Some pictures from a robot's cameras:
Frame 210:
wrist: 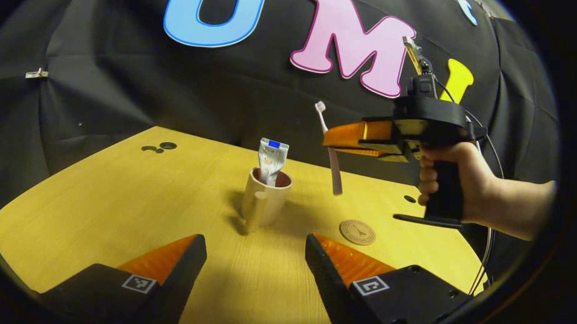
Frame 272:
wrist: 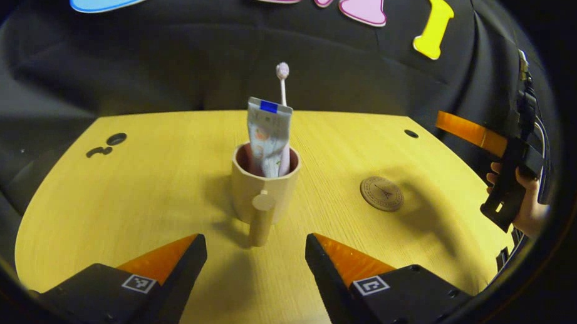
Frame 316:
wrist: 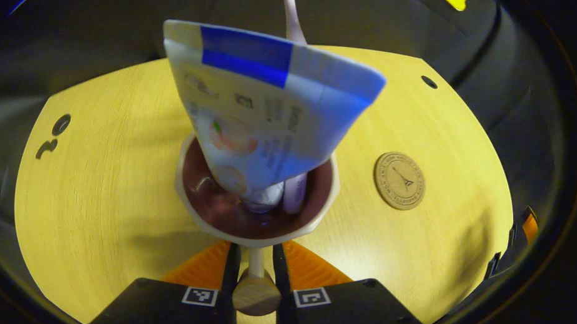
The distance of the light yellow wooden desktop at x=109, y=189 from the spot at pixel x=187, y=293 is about 20.2 cm.
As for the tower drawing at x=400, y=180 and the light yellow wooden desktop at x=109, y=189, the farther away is the tower drawing.
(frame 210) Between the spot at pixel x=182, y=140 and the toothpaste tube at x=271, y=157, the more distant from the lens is the spot at pixel x=182, y=140.
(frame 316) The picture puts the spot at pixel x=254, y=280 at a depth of 8.9 cm.
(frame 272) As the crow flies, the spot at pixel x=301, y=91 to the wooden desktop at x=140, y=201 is 44.7 cm.
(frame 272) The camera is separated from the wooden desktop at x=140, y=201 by 23.3 cm.
